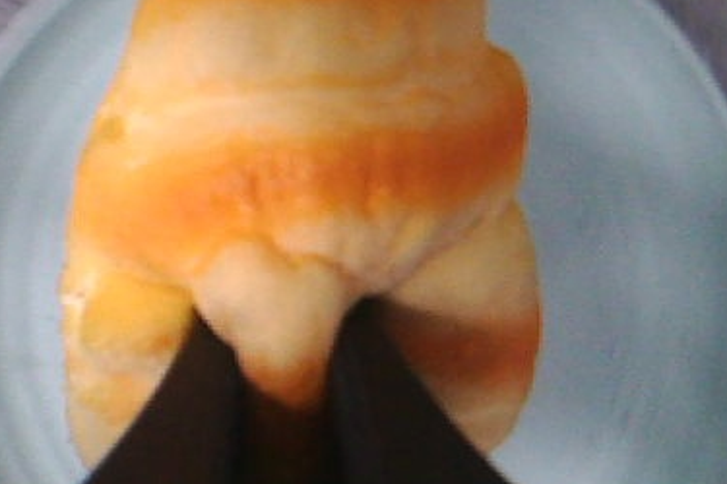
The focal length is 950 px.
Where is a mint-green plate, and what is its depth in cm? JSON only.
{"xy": [629, 444], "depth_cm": 25.4}
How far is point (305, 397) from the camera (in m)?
0.093
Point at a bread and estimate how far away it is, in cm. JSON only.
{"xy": [307, 144], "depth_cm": 11.1}
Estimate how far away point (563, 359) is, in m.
0.252
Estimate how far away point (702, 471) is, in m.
0.252
